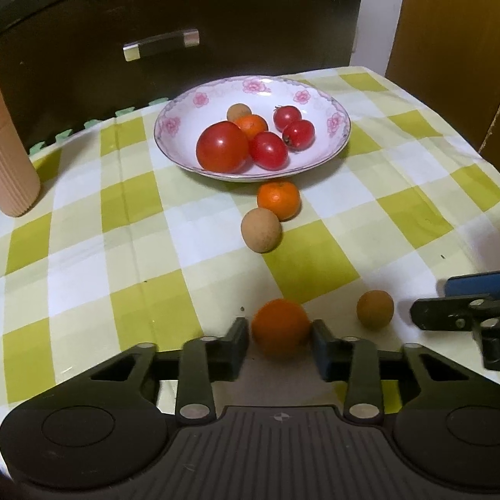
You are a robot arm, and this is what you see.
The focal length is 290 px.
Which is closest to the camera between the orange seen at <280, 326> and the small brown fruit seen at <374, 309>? The nearer one is the orange.
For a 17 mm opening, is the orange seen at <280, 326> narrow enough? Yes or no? No.
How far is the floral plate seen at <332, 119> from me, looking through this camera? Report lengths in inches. It's about 9.9 in away.
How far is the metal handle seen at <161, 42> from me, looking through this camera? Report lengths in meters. About 0.230 m from the camera.
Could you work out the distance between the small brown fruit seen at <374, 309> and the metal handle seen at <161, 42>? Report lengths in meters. Estimated: 0.337 m.
